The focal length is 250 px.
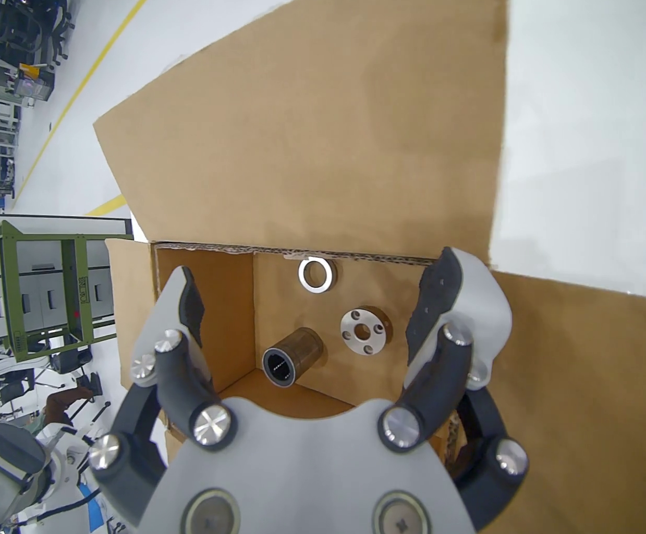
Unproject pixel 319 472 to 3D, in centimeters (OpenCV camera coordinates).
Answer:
(-0.1, 4.3, 5.1)

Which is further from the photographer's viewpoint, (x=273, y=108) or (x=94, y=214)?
(x=94, y=214)

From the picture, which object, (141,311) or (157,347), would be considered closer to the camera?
(157,347)

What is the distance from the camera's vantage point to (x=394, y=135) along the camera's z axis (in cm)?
10.1

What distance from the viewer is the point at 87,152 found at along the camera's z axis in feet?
7.022

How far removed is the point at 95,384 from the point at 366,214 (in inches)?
148.60

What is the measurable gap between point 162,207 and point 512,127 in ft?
1.049

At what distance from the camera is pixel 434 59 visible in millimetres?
83

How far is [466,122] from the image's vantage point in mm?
89

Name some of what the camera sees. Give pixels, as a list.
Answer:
- ring [316,273]

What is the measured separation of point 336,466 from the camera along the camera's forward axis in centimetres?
5.2

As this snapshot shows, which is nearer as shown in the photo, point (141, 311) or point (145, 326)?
point (145, 326)

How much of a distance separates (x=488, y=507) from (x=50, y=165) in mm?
4561

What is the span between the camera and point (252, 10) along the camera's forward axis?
111.0 centimetres

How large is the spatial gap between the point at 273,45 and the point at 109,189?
265.1 cm

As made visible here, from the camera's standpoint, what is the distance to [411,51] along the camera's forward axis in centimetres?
8.4

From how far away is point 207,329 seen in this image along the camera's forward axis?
14.04 inches

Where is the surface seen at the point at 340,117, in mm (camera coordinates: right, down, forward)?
(7, -66, 105)
